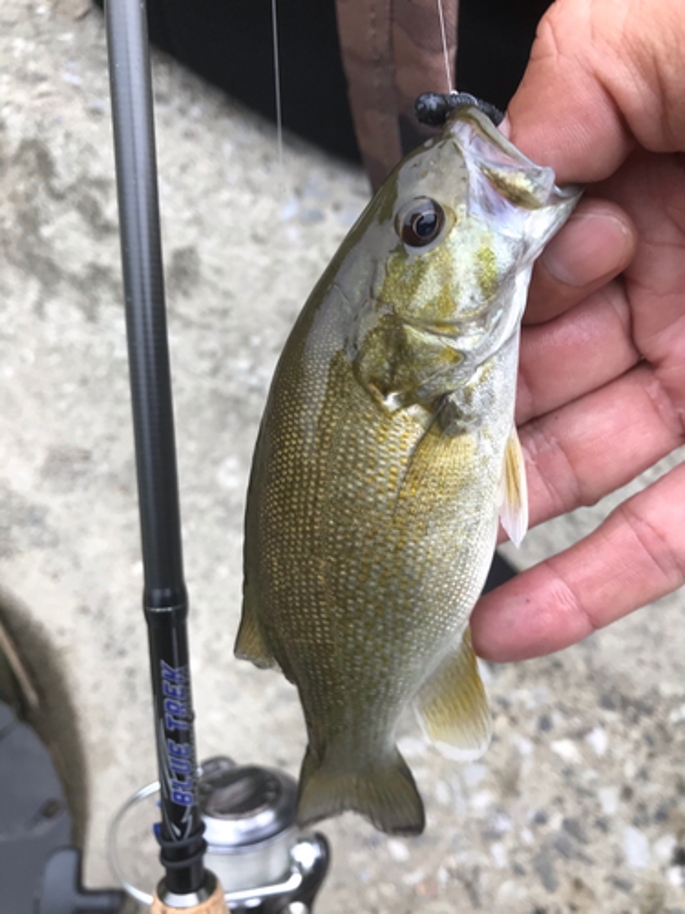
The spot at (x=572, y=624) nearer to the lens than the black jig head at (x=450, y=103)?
no
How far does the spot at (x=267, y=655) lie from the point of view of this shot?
The scene depth at the spot at (x=267, y=655) is 7.6 inches.
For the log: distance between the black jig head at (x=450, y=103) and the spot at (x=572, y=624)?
The straight-line distance between the black jig head at (x=450, y=103) and the spot at (x=572, y=624) is 4.8 inches.
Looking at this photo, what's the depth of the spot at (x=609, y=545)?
Seen from the camera, the spot at (x=609, y=545) lies at a depth of 8.7 inches.
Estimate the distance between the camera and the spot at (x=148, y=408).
The range from the camera to the spot at (x=148, y=408) is 7.7 inches.
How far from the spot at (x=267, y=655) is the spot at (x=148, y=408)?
Taking depth into account, the spot at (x=148, y=408) and the spot at (x=267, y=655) are 2.2 inches apart.
